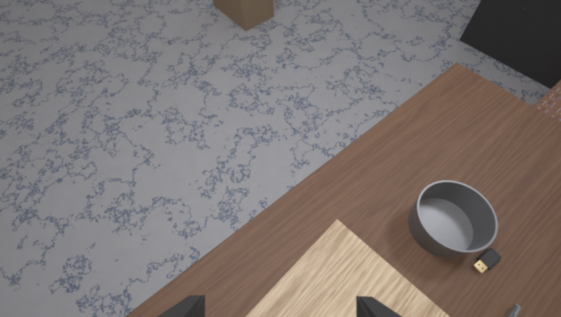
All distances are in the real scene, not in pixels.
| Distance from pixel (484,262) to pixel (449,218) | 6.4 centimetres |
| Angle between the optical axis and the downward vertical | 31° |
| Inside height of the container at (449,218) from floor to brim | 4.4 centimetres |
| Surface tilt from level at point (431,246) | 85° |
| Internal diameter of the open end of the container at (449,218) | 8.8 centimetres |
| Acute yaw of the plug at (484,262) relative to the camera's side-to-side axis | 34° |
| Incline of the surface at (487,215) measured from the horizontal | 85° |
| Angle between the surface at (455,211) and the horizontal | 0° |
